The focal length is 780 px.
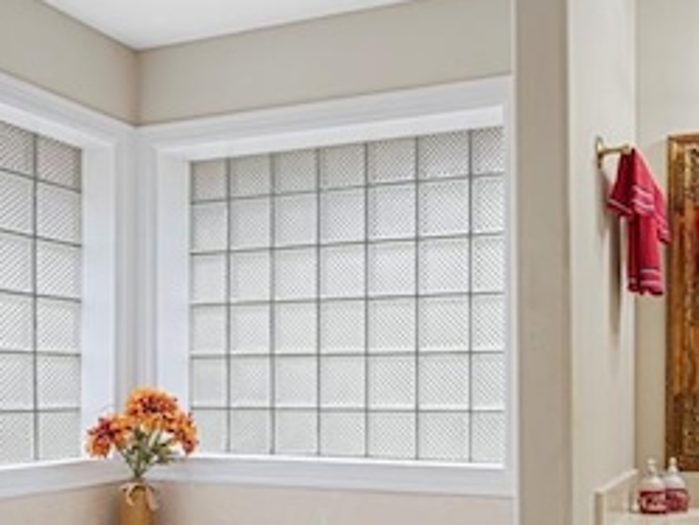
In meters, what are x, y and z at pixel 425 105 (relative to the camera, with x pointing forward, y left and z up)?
(2.87, -0.29, 0.54)

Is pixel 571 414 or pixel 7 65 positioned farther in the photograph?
pixel 7 65

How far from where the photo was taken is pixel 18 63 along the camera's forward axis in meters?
3.12

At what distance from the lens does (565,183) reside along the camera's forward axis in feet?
5.36

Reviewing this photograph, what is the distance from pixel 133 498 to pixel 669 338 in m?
2.08

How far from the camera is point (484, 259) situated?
9.56ft

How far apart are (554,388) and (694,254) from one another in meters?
0.97

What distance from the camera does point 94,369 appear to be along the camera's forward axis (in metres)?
3.34

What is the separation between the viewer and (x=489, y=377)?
9.25 feet

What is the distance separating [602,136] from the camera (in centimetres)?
200

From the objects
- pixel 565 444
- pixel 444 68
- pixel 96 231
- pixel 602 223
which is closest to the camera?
pixel 565 444

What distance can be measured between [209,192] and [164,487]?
1.23 meters

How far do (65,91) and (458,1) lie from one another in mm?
1459

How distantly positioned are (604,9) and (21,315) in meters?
2.35

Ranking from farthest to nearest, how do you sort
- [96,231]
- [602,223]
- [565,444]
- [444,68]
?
1. [96,231]
2. [444,68]
3. [602,223]
4. [565,444]

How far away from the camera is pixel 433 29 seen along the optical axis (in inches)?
114

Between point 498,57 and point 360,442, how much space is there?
1.51 m

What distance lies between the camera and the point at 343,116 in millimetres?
3037

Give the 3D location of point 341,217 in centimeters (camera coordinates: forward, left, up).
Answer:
(325, 0, 16)

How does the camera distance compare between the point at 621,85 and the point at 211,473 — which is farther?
the point at 211,473

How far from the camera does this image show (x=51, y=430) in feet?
10.6

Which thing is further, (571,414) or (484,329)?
(484,329)

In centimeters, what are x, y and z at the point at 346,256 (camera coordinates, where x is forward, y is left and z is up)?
(322, -2, 1)
